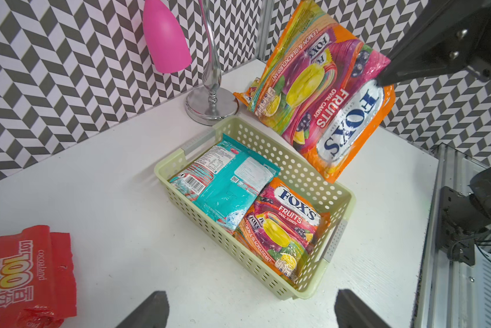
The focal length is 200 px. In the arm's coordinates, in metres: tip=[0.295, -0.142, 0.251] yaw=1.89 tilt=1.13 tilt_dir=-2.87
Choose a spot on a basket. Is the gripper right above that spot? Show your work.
Basket: pixel (329, 198)
Going straight down, the gripper lands at: (222, 326)
Offset right in the image ≈ 0.198 m
Offset up in the image ≈ 0.194 m
Image right, in the arm's axes = (cos(yaw), sin(yaw)) = (cos(1.89), sin(1.89)) = (-0.314, 0.949)
Image up, in the arm's axes = (-sin(yaw), cos(yaw)) = (-0.949, -0.314)
Move = offset right × image right + offset up × image up = 0.198 × (-0.314, 0.949) + 0.194 × (-0.949, -0.314) = (-0.246, 0.127) m
New position = tip + move = (0.295, -0.142) + (-0.246, 0.127) = (0.049, -0.015) m
Distance to move = √((-0.246)² + 0.127²) = 0.277 m
Lined up (within 0.02 m)? 0.277 ≥ 0.02, so no
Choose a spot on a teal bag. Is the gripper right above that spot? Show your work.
Teal bag: pixel (222, 182)
Going straight down, the gripper lands at: (222, 326)
Offset right in the image ≈ -0.011 m
Offset up in the image ≈ 0.193 m
Image right, in the arm's axes = (cos(yaw), sin(yaw)) = (cos(1.89), sin(1.89)) = (-0.314, 0.949)
Image up, in the arm's axes = (-sin(yaw), cos(yaw)) = (-0.949, -0.314)
Move = offset right × image right + offset up × image up = -0.011 × (-0.314, 0.949) + 0.193 × (-0.949, -0.314) = (-0.180, -0.071) m
New position = tip + move = (0.295, -0.142) + (-0.180, -0.071) = (0.115, -0.213) m
Distance to move = √((-0.180)² + (-0.071)²) = 0.193 m
Lined up (within 0.02 m)? 0.193 ≥ 0.02, so no
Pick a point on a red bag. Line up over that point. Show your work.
Red bag: pixel (10, 282)
Going straight down, the gripper lands at: (222, 326)
Offset right in the image ≈ -0.256 m
Offset up in the image ≈ 0.036 m
Image right, in the arm's axes = (cos(yaw), sin(yaw)) = (cos(1.89), sin(1.89)) = (-0.314, 0.949)
Image up, in the arm's axes = (-sin(yaw), cos(yaw)) = (-0.949, -0.314)
Move = offset right × image right + offset up × image up = -0.256 × (-0.314, 0.949) + 0.036 × (-0.949, -0.314) = (0.046, -0.254) m
New position = tip + move = (0.295, -0.142) + (0.046, -0.254) = (0.341, -0.396) m
Distance to move = √(0.046² + (-0.254)²) = 0.258 m
Already lined up (within 0.02 m)? 0.258 ≥ 0.02, so no
